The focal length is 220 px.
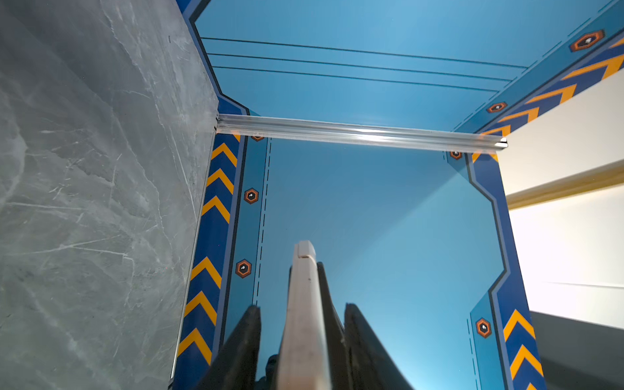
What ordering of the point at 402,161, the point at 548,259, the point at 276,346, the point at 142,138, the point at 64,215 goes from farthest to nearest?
the point at 548,259, the point at 402,161, the point at 276,346, the point at 142,138, the point at 64,215

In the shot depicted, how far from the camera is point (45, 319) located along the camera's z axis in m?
0.20

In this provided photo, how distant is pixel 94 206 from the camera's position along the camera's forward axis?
24.7cm

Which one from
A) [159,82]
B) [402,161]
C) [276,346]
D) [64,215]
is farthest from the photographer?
[402,161]

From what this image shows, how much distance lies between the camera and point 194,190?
1.645 feet

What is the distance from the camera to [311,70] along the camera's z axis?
532 mm

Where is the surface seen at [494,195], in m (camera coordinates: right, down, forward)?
(0.599, 0.001, 0.758)

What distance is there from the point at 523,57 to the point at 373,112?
1.073 feet

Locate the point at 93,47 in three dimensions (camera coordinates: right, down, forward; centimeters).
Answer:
(-24.1, -15.2, 23.1)

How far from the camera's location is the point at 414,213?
71.2cm

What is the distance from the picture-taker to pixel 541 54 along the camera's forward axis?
481 mm

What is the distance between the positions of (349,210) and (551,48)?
542 mm

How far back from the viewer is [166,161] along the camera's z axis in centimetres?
38.4

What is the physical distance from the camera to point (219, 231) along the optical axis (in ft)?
2.09

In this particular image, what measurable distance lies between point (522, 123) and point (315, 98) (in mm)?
638

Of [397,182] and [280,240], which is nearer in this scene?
[280,240]

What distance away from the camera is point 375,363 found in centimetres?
6.4

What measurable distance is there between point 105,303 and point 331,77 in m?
0.58

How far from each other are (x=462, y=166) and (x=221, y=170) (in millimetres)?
800

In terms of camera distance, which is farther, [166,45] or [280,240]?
[280,240]

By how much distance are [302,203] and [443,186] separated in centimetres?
46.9

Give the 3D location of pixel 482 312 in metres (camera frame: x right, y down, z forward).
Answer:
(0.481, 0.309, 0.656)

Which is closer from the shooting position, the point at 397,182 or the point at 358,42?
the point at 358,42
